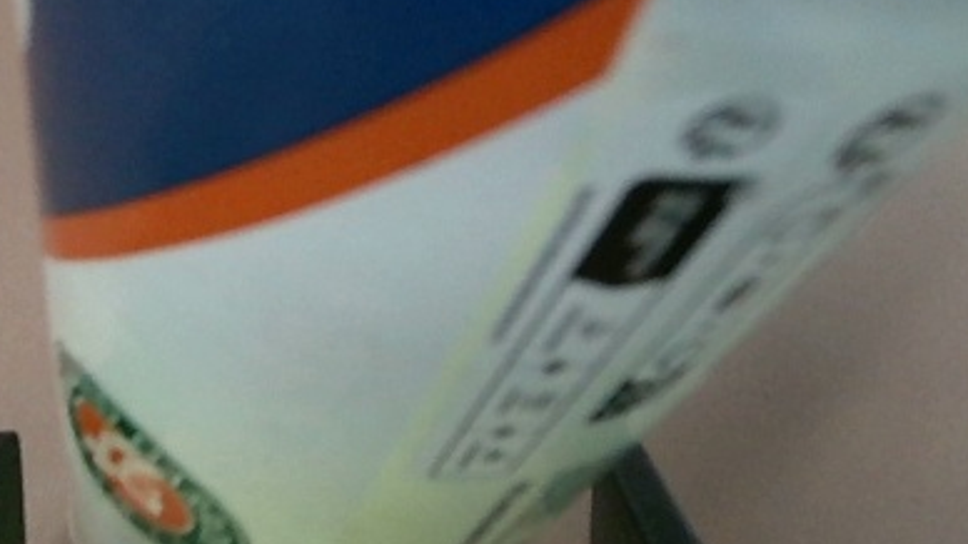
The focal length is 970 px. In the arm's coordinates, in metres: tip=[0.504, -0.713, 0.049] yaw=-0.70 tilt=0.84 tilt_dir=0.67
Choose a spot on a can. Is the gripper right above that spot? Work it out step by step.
Can: at (363, 148)
Spot straight below the gripper: (308, 496)
Gap right in the image ≈ -0.012 m (measured parallel to the ground, though from here the point appears right of the landing spot)
Gap up in the image ≈ -0.012 m (measured parallel to the ground, though from here the point appears above the landing spot)
Image right, in the arm's axes = (cos(yaw), sin(yaw)) = (cos(-0.70), sin(-0.70)) = (0.765, -0.644)
Image up, in the arm's axes = (-sin(yaw), cos(yaw)) = (0.644, 0.765)
Move = gap right × image right + gap up × image up = -0.012 × (0.765, -0.644) + (-0.012) × (0.644, 0.765) = (-0.017, -0.001) m
Goal = tip + move = (0.504, -0.713) + (-0.017, -0.001) = (0.487, -0.714) m
Distance to move = √((-0.017)² + (-0.001)²) = 0.017 m
Lined up (within 0.02 m)? 0.017 < 0.02, so yes
